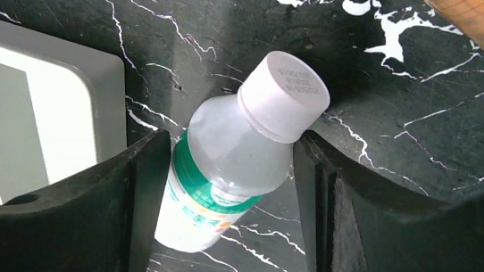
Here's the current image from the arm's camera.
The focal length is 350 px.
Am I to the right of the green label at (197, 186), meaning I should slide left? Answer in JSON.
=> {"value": true}
